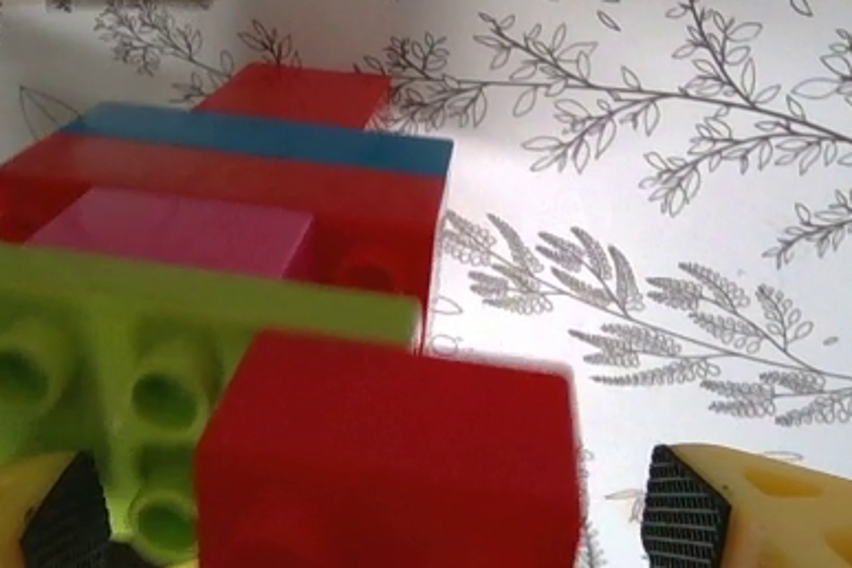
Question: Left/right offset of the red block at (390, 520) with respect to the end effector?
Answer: right 0.1 centimetres

